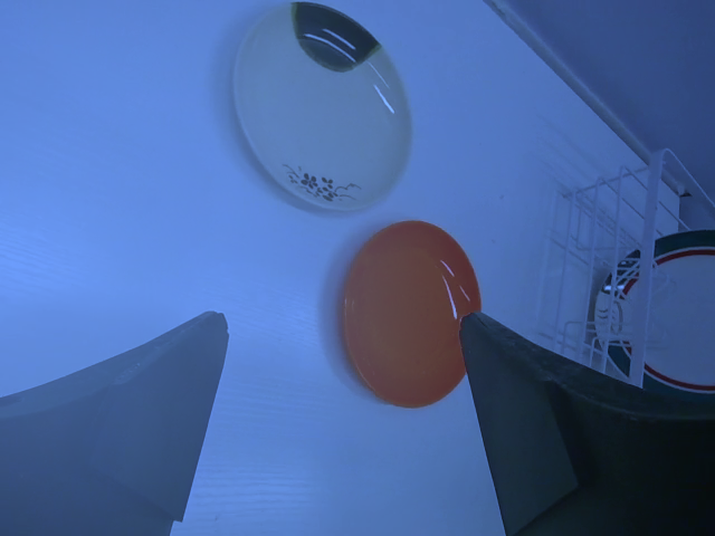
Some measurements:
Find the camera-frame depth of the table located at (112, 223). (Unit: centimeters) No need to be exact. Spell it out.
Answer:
twenty-four centimetres
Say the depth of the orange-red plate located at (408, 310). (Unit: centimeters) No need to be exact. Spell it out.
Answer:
thirty-six centimetres
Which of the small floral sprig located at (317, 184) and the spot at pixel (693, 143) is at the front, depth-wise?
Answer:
the small floral sprig located at (317, 184)
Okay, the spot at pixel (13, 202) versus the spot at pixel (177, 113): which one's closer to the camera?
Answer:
the spot at pixel (13, 202)
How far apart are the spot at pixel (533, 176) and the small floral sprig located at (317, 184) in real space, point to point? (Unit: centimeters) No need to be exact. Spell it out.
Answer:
twenty-eight centimetres
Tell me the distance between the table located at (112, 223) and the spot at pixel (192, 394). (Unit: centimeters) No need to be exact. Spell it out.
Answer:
sixteen centimetres
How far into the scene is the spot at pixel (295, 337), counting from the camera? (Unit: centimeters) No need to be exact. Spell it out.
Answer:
thirty centimetres
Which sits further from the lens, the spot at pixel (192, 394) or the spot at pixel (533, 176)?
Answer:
the spot at pixel (533, 176)
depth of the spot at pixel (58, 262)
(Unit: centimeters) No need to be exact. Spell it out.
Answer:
twenty-three centimetres
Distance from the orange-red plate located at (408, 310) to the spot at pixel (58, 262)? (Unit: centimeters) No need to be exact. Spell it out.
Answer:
twenty-four centimetres
